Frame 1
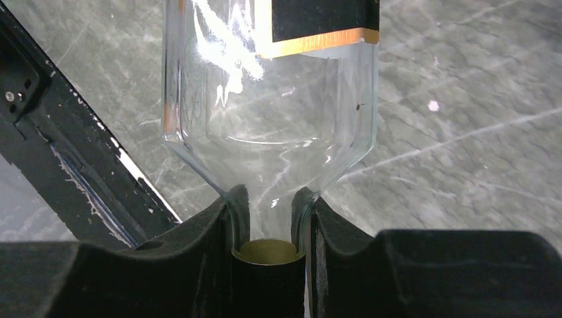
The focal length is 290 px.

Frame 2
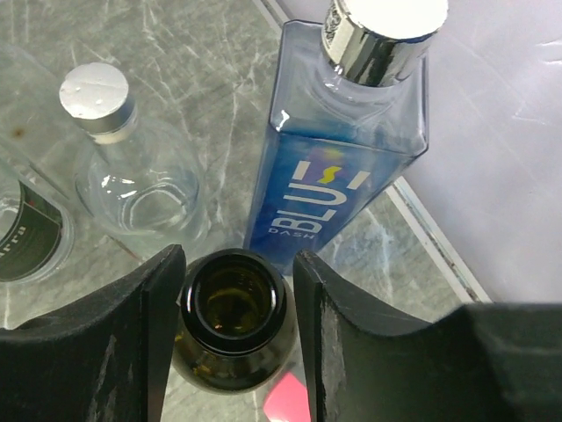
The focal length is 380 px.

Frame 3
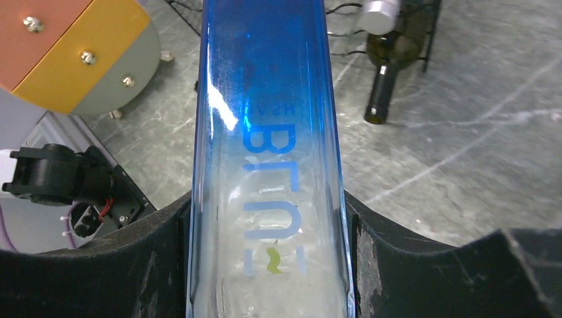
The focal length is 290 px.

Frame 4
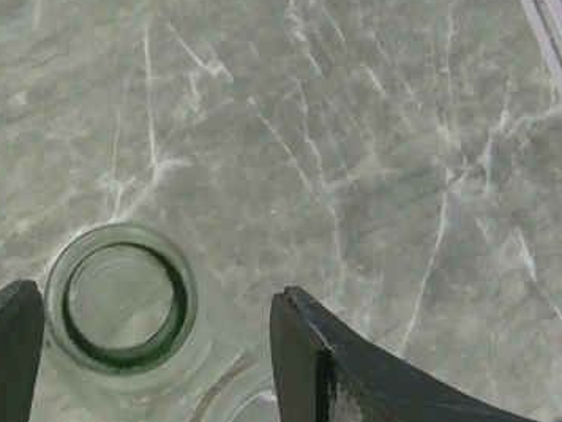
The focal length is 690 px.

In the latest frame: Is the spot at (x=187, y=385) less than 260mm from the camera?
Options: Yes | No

No

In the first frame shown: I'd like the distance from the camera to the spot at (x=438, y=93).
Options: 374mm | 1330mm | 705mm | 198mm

198mm

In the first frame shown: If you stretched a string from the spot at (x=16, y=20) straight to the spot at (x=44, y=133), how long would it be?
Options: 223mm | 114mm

114mm

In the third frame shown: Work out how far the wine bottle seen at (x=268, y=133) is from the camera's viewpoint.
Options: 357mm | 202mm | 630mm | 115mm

115mm

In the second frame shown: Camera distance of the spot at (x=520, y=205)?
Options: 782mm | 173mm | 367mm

367mm

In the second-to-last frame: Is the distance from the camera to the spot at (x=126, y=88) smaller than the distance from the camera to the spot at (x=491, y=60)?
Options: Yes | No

No

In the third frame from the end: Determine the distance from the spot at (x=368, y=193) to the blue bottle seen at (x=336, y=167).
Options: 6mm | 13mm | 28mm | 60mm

28mm

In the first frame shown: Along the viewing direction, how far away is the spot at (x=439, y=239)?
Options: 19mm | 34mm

34mm

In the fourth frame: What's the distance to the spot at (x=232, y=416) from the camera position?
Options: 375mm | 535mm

375mm

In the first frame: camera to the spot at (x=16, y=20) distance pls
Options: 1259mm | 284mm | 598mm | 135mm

284mm

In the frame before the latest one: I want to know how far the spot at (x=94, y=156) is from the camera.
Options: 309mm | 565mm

565mm

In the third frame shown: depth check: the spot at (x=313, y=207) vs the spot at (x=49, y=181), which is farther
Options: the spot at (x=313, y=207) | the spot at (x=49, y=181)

the spot at (x=49, y=181)

